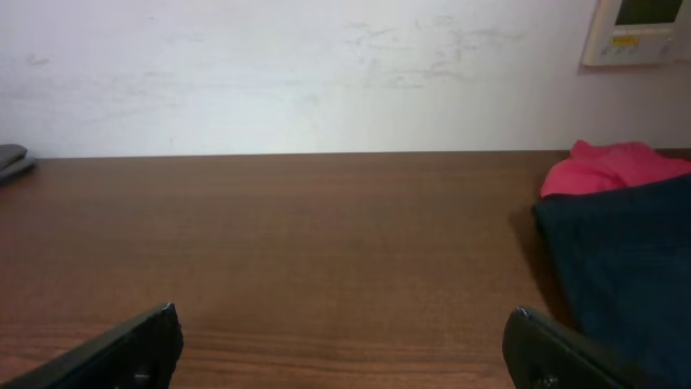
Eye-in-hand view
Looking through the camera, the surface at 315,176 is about 22.1 inches away.
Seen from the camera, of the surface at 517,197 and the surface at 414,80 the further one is the surface at 414,80.
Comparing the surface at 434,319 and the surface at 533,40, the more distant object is the surface at 533,40.
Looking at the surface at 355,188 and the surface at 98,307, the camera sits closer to the surface at 98,307.
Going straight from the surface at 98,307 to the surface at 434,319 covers 12.4 inches.
